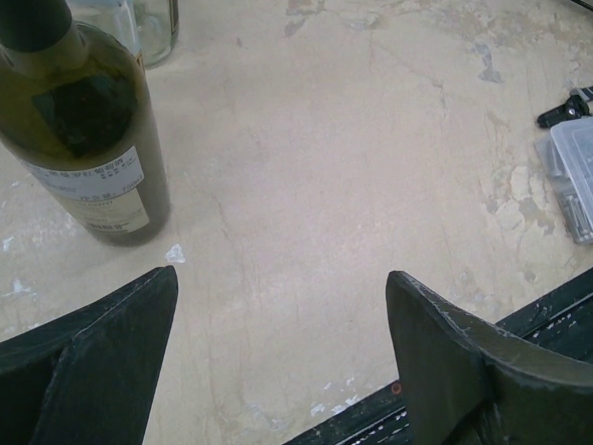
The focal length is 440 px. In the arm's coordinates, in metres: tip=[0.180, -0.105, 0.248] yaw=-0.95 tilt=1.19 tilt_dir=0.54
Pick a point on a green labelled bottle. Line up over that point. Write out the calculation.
Green labelled bottle: pixel (88, 133)
Spot straight below the gripper: (236, 327)
Gap right in the picture: about -0.083 m
Gap up in the picture: about 0.070 m
Picture right, in the arm's axes = (cos(yaw), sin(yaw)) = (cos(-0.95), sin(-0.95)) = (0.582, -0.813)
Picture up, in the arm's axes = (-sin(yaw), cos(yaw)) = (0.813, 0.582)
Move = gap right * picture right + gap up * picture up = -0.083 * (0.582, -0.813) + 0.070 * (0.813, 0.582) = (0.009, 0.108) m
New position = tip + move = (0.180, -0.105) + (0.009, 0.108) = (0.189, 0.003) m
Distance to move = sqrt(0.009^2 + 0.108^2) = 0.108 m
Lined up before the move (within 0.02 m)? 0.108 >= 0.02, so no
